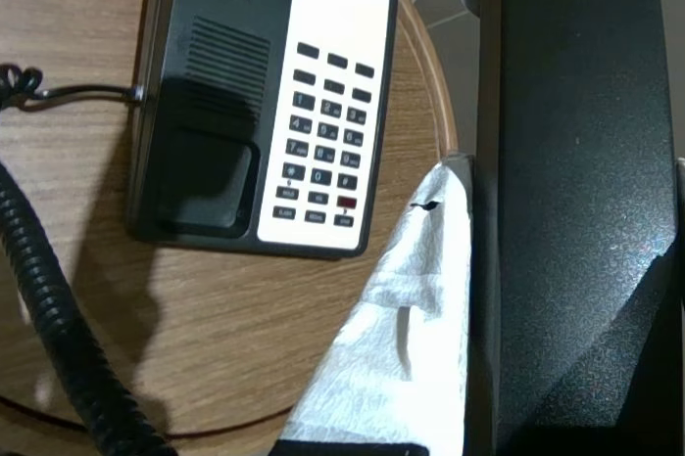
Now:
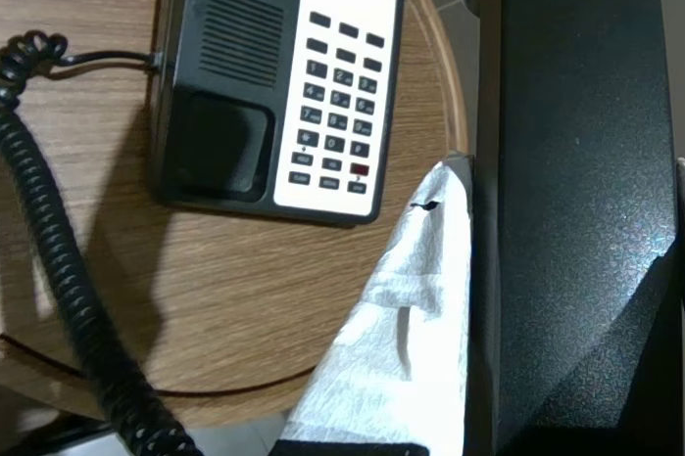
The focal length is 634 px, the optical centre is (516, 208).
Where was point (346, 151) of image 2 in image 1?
[333, 184]
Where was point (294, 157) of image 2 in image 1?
[279, 191]
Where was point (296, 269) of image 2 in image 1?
[281, 303]
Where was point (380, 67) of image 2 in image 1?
[370, 97]
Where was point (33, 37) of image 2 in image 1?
[7, 71]
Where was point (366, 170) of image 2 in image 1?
[354, 203]
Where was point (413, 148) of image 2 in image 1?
[402, 176]
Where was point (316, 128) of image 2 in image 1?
[302, 161]
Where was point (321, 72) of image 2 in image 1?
[309, 104]
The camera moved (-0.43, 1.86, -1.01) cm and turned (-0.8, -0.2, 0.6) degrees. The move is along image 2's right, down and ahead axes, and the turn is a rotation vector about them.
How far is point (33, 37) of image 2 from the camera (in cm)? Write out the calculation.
In image 1: (7, 71)
Lens distortion: too large to triangulate
Estimated depth ≈ 32.5 cm
